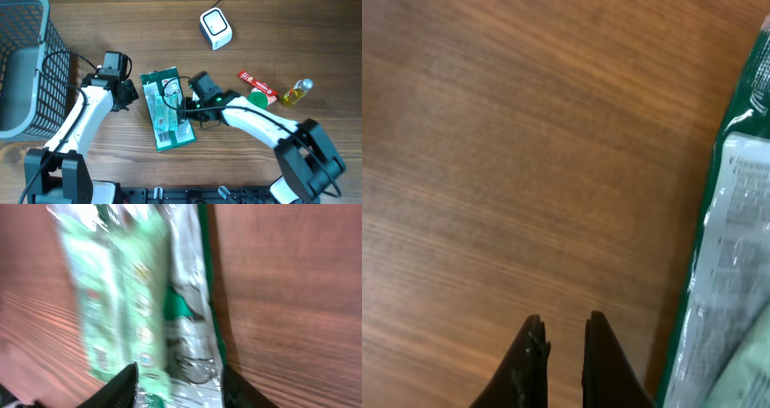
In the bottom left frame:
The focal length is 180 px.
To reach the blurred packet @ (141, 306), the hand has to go left.
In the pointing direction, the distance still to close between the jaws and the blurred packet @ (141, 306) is 3 centimetres.
